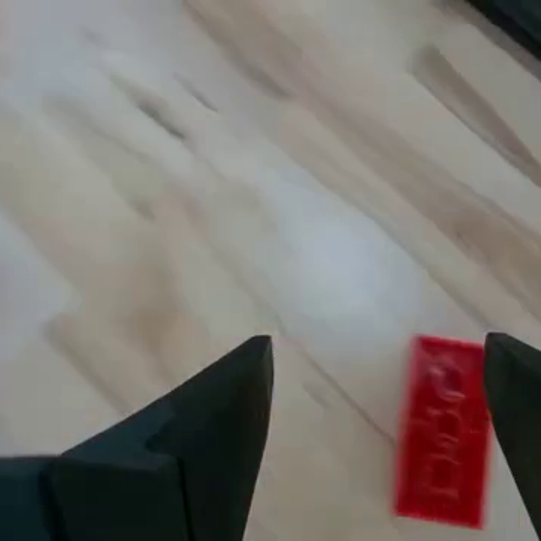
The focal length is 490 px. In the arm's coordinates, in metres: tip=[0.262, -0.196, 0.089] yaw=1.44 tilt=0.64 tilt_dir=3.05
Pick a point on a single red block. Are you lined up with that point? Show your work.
Single red block: at (448, 429)
Spot straight below the gripper: (366, 382)
Gap right in the picture ≈ 0.029 m
Gap up in the picture ≈ -0.018 m
Picture right, in the arm's axes = (cos(yaw), sin(yaw)) = (cos(1.44), sin(1.44)) = (0.130, 0.991)
Picture up, in the arm's axes = (-sin(yaw), cos(yaw)) = (-0.991, 0.130)
Move = gap right × picture right + gap up × picture up = 0.029 × (0.130, 0.991) + (-0.018) × (-0.991, 0.130) = (0.022, 0.026) m
Target = tip + move = (0.262, -0.196) + (0.022, 0.026) = (0.284, -0.170) m
Distance to move = √(0.022² + 0.026²) = 0.034 m
Lined up (within 0.02 m)? 0.034 ≥ 0.02, so no
